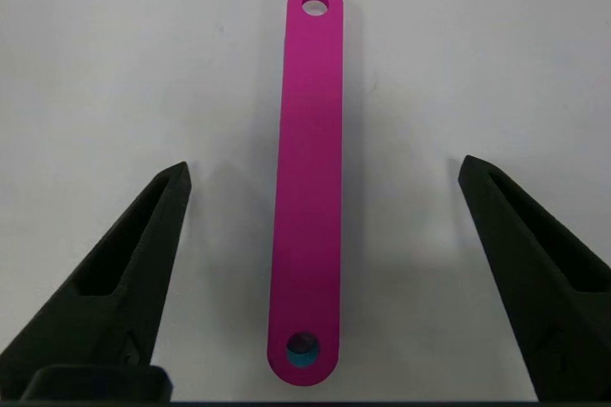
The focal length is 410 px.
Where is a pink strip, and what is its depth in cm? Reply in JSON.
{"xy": [306, 250], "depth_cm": 11.8}
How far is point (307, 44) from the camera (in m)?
0.137
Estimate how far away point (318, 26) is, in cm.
13.9
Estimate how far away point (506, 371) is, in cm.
12.2
